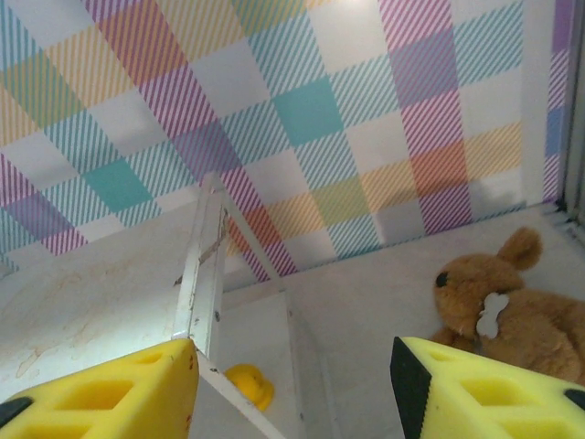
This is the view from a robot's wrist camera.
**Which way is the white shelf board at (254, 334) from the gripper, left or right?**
Left, as far as I can tell.

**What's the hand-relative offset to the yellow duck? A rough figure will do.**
0.04 m left, 0.21 m down and 0.17 m forward in the hand's frame.

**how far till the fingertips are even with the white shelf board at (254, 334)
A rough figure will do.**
Around 0.27 m forward.

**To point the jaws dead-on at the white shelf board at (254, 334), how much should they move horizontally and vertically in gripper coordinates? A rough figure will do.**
The in-plane displacement from the gripper axis to the white shelf board at (254, 334) amounts to 0.04 m left and 0.25 m down.

